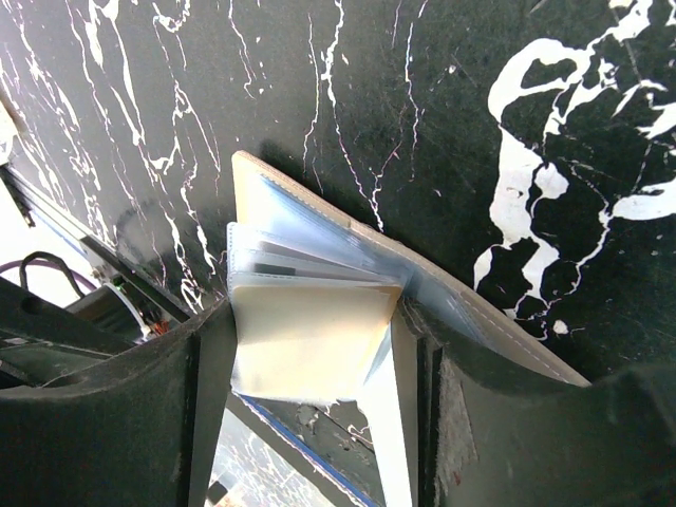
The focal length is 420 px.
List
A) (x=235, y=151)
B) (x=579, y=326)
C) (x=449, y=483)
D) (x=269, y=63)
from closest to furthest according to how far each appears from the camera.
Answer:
1. (x=449, y=483)
2. (x=579, y=326)
3. (x=269, y=63)
4. (x=235, y=151)

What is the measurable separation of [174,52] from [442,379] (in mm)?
163

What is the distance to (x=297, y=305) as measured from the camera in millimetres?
137

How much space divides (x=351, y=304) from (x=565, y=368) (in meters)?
0.07

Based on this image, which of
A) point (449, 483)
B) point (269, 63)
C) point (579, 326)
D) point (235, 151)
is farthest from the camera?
point (235, 151)

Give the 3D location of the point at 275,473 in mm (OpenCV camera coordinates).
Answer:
(-64, 217, 415)

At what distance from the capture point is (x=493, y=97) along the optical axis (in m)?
0.10

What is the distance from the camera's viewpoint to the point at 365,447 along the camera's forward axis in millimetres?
242

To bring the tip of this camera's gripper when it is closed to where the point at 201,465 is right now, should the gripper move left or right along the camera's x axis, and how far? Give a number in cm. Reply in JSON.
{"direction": "left", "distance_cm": 2.5}

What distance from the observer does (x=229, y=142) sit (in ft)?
0.57

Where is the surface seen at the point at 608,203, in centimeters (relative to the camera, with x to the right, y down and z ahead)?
(6.0, -1.2, 9.2)

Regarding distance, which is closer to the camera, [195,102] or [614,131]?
[614,131]

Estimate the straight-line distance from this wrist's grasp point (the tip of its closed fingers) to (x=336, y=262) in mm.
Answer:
20

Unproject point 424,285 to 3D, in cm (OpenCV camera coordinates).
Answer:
(2.8, 0.9, 13.4)

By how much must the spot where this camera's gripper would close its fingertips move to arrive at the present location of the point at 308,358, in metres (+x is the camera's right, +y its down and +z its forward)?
(-0.003, 0.021, 0.006)

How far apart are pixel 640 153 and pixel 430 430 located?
73mm

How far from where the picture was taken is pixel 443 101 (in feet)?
0.35

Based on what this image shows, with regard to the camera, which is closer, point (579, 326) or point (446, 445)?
point (446, 445)

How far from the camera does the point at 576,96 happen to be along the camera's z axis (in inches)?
3.39

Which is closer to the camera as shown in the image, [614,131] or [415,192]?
[614,131]

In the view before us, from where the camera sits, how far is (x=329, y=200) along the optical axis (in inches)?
6.02

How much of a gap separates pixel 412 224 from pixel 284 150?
0.06 m

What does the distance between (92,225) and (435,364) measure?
394 mm

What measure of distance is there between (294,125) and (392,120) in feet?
0.14

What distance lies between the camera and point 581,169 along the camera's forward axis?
0.303ft

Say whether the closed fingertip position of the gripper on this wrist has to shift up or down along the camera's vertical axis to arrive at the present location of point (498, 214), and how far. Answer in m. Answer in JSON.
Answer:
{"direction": "up", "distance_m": 0.028}

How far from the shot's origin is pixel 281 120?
14.8 cm
